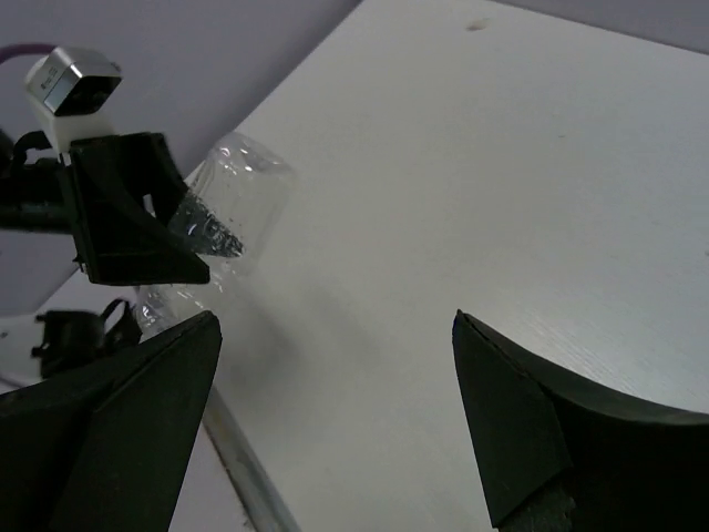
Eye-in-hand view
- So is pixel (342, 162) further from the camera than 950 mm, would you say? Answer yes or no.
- No.
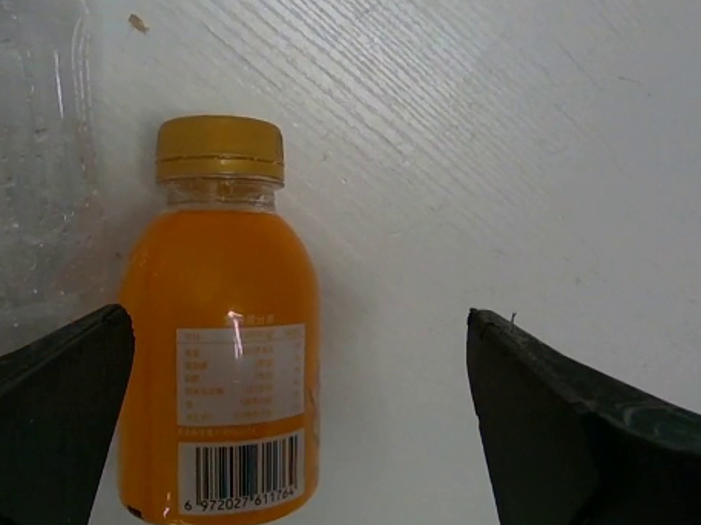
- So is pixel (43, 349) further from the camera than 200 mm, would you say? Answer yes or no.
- No.
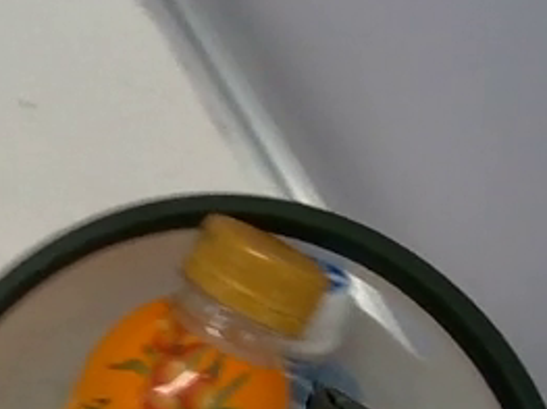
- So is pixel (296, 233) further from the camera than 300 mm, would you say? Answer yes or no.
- No.
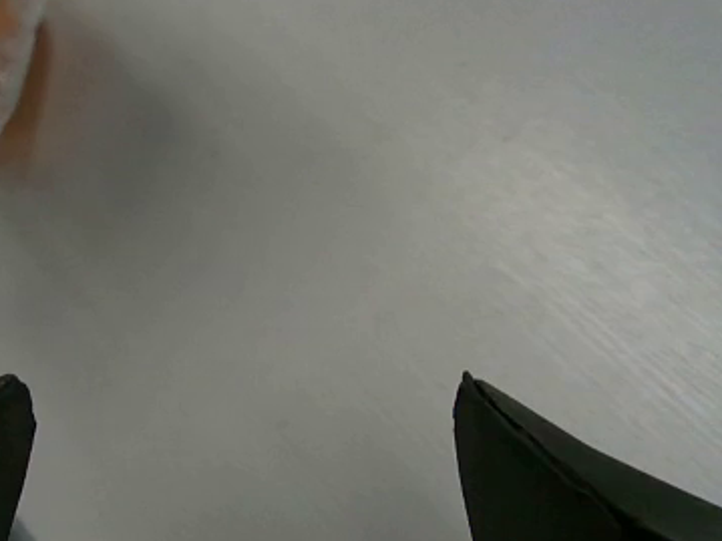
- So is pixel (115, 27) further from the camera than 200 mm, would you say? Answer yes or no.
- Yes.
